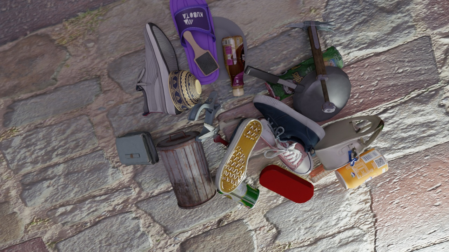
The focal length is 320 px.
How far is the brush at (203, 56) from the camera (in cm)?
85.8
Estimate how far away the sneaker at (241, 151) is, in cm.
93.6
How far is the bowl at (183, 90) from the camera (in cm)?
87.2
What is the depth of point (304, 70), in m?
0.894
